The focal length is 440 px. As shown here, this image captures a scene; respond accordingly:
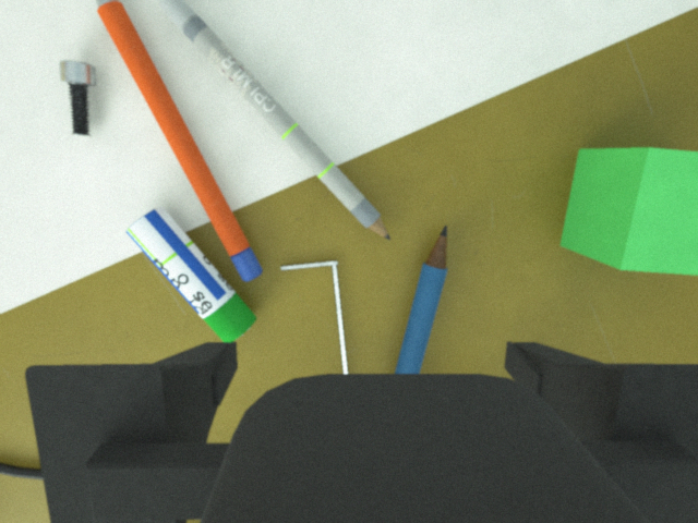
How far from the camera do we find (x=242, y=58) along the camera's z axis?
0.601 ft

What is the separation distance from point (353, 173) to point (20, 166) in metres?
0.145

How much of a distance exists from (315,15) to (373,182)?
72 millimetres

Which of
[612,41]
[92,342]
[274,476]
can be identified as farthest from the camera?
[92,342]

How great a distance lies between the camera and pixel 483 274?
21.0 centimetres

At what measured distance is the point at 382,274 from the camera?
0.681ft

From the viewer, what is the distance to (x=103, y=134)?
188 mm

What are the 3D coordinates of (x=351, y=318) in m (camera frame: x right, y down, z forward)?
(0.001, 0.028, 0.212)

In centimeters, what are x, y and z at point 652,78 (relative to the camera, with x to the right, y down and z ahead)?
(13.3, -8.0, 19.2)

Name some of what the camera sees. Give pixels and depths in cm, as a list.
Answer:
- battery (192, 274): 18.6 cm
- bolt (79, 92): 17.5 cm
- marker (423, 308): 20.1 cm
- pen (273, 112): 18.0 cm
- hex key (337, 300): 20.7 cm
- cube (635, 209): 15.9 cm

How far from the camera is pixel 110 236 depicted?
0.199m

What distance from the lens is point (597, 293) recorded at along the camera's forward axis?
0.704ft

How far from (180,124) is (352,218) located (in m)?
0.083

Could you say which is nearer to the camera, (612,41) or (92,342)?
(612,41)

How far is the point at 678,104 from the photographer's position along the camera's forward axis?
0.195 meters

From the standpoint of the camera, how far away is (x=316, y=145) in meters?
0.187

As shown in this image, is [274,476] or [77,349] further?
[77,349]

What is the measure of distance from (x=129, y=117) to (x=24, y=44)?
0.157 feet
